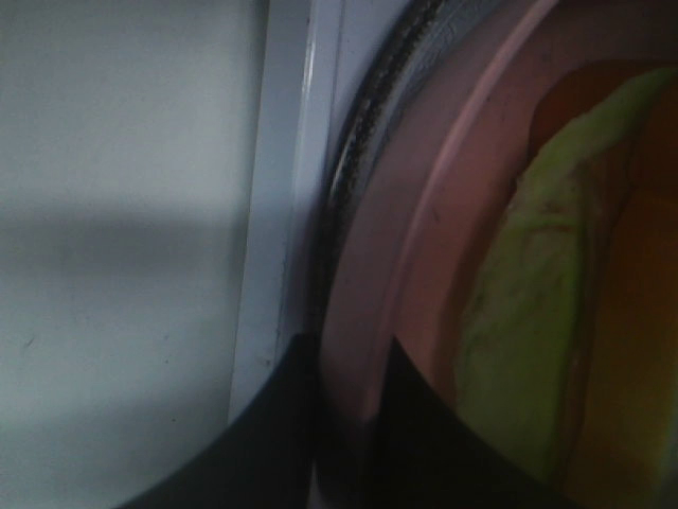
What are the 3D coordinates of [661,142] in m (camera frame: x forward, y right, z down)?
(0.119, 0.072, -0.021)

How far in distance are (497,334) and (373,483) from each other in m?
0.055

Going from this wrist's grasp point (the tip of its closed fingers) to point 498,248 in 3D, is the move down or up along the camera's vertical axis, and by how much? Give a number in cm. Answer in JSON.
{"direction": "up", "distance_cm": 2.8}

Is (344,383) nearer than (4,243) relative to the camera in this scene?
Yes

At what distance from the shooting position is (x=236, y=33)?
0.520 ft

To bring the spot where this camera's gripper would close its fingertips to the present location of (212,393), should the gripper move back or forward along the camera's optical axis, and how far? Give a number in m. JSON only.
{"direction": "forward", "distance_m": 0.055}

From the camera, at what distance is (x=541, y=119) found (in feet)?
0.426

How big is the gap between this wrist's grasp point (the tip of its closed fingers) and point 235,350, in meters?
0.055

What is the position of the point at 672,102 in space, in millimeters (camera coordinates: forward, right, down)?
(121, 75, -30)

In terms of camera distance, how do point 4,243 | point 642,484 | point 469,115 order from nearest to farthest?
point 469,115 → point 642,484 → point 4,243

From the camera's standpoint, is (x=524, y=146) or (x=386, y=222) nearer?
(x=386, y=222)

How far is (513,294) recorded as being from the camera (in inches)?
5.14

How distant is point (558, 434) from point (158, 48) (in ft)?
0.483

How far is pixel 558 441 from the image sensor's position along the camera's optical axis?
13.3cm

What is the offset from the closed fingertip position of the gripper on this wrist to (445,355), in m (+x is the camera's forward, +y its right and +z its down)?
(0.011, 0.026, -0.001)

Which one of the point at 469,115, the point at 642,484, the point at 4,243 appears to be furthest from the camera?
the point at 4,243

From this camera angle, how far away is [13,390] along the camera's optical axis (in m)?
0.148

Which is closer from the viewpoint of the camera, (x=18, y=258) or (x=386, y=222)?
(x=386, y=222)

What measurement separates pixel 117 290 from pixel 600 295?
0.130m

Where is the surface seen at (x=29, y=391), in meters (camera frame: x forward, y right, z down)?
(0.150, -0.087, 0.044)

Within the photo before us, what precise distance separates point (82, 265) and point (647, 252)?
14.4cm

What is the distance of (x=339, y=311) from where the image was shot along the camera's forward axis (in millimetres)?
99

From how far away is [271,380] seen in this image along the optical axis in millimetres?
94

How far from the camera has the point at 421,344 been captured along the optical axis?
0.131m

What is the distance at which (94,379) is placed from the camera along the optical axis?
15.8 centimetres

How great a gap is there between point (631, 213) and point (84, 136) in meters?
0.139

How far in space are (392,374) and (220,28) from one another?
0.114 meters
